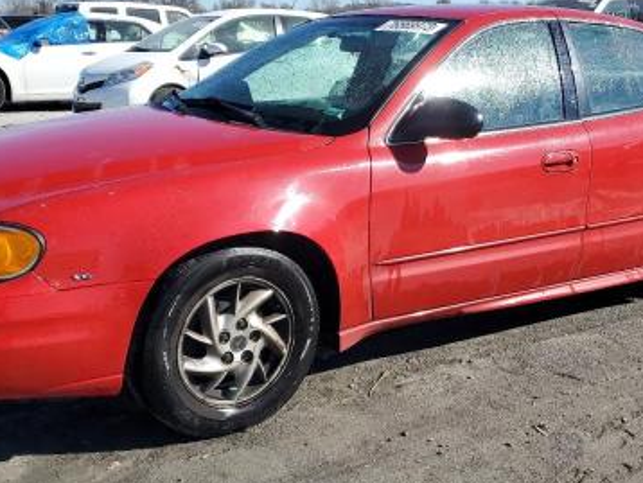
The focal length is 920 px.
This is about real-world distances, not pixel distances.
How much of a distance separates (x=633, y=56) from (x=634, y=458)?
7.06ft

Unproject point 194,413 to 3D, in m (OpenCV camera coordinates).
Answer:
(-0.45, 0.62, 3.29)

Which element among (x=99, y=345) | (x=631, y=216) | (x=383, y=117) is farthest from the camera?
(x=631, y=216)

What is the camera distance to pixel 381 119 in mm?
3646

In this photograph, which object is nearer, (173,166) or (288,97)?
(173,166)

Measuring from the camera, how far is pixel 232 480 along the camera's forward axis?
3.10 metres

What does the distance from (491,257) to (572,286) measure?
1.99 ft

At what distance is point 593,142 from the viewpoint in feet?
13.6

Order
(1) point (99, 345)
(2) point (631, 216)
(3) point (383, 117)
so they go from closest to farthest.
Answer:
(1) point (99, 345) < (3) point (383, 117) < (2) point (631, 216)

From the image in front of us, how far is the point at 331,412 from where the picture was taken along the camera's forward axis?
3630mm

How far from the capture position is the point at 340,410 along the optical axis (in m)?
3.64

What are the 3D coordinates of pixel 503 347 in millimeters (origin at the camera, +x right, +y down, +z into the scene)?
(855, 496, 4291)

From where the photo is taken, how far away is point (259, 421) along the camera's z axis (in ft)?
11.4

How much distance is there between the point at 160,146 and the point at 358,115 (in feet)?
2.60

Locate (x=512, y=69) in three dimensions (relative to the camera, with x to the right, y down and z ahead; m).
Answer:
(0.85, -0.77, 4.08)

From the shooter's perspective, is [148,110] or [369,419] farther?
[148,110]

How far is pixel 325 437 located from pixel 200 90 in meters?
1.85

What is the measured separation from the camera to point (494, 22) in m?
4.10

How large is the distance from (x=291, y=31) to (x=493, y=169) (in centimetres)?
142

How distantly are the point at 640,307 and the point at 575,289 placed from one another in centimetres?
75

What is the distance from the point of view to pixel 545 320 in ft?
15.2

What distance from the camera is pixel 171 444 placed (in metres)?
3.35

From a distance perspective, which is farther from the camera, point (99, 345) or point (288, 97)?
point (288, 97)
